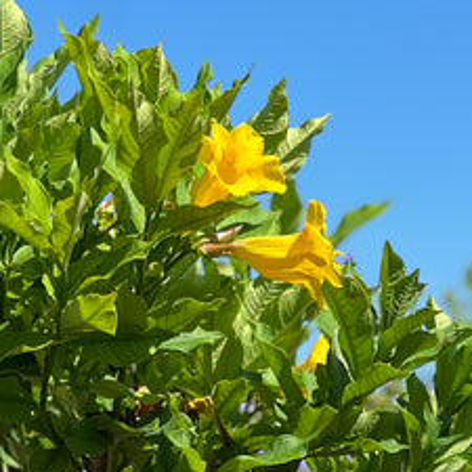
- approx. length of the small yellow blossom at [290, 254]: 6.4cm
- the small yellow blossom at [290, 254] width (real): 4.2cm
